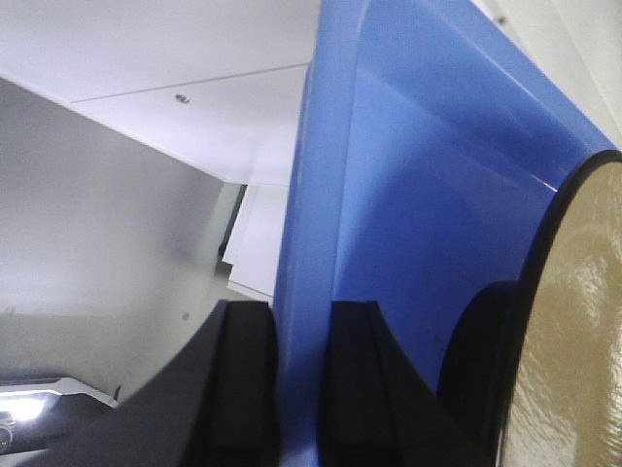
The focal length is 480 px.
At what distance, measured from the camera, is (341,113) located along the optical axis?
11.5cm

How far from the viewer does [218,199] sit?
1335 millimetres

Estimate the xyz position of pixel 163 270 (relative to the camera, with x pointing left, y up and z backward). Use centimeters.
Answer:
(35.2, -15.2, -124.6)

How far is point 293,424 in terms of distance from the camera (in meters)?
0.088

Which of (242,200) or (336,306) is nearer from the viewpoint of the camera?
(336,306)

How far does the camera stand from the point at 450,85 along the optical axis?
193 millimetres

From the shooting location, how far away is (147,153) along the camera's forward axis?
1.147 metres

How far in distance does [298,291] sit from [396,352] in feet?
0.072

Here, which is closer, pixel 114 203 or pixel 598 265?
pixel 598 265

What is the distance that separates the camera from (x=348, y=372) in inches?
3.19

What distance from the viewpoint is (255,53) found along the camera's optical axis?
52.1cm

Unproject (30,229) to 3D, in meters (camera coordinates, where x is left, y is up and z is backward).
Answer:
(0.551, -0.035, -0.990)

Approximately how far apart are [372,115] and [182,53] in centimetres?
45.7

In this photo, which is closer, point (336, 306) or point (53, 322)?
point (336, 306)

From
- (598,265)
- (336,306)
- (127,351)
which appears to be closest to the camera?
(336,306)

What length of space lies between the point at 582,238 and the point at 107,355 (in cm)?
118.1

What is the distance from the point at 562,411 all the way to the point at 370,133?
0.130 m

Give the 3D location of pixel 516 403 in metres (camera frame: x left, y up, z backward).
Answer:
(-0.067, -0.059, -0.150)

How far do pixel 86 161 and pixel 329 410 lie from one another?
1.086 metres

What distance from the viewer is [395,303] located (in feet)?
0.637

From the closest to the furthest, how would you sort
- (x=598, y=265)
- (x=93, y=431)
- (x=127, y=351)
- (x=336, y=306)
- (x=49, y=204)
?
(x=93, y=431)
(x=336, y=306)
(x=598, y=265)
(x=49, y=204)
(x=127, y=351)

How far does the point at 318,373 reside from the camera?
0.299 feet

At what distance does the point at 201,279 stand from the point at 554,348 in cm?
122.0
